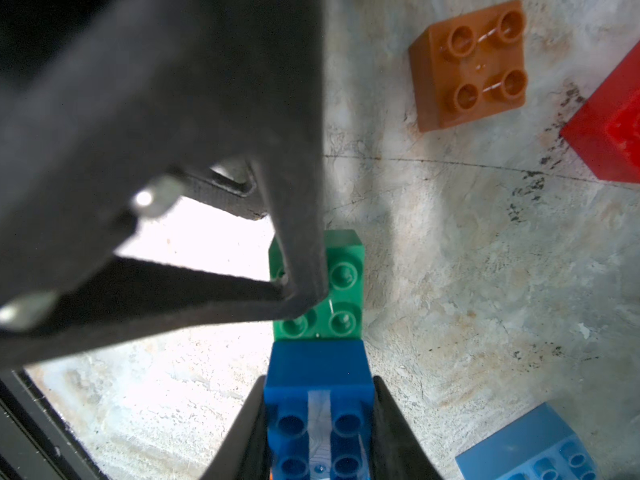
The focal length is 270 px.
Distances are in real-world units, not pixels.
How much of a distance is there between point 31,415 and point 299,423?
0.167 meters

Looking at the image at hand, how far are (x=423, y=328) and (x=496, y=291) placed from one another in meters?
0.041

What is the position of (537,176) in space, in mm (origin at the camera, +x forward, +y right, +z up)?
(126, 100, 27)

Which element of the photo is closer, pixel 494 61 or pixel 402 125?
pixel 494 61

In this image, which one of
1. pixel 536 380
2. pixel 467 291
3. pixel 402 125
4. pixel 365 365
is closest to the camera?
pixel 365 365

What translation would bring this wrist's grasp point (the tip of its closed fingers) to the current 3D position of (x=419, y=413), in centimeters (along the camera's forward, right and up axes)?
(6.6, 6.0, -4.5)

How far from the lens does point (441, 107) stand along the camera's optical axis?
98mm

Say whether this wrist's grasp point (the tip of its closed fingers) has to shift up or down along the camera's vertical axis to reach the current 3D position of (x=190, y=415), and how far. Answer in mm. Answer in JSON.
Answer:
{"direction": "down", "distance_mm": 41}

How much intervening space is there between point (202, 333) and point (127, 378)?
0.048 metres

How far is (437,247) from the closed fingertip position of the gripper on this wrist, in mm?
83

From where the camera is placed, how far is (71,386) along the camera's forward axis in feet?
0.455

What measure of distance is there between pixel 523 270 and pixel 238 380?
15.8 centimetres

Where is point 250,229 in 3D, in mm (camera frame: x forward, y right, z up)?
(122, -32, 4)

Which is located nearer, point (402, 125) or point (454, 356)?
point (402, 125)

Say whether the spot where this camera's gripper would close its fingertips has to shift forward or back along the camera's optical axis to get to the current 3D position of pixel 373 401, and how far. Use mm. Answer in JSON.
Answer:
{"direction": "back", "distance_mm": 18}

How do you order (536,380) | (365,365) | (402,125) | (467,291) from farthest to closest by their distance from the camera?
(536,380) → (467,291) → (402,125) → (365,365)

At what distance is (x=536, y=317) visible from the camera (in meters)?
0.148

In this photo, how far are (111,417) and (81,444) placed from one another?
0.026m

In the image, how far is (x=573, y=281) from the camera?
0.143 m

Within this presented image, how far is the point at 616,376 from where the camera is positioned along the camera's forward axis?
164mm

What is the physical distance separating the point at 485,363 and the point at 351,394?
0.385 feet

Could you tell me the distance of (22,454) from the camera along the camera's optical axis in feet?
0.479

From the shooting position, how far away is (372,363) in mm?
149

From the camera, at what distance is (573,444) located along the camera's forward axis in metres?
0.149

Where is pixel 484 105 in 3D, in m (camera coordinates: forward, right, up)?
(0.098, 0.059, 0.045)

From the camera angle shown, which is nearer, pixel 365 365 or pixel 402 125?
pixel 365 365

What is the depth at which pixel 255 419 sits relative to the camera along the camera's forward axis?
2.91 inches
